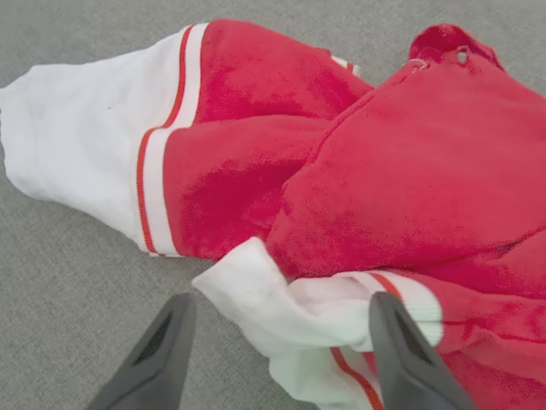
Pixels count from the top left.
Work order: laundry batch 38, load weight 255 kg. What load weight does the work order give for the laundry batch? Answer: 255 kg
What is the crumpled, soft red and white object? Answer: A piece of clothing
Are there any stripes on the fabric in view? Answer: Yes, there are narrow stripes on the fabric.
Give the 3D distance separating the garment @ x=437, y=181 and the surface at x=425, y=324. Answer: ~5.0cm
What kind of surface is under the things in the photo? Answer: They are lying on a plain grey, textured surface.
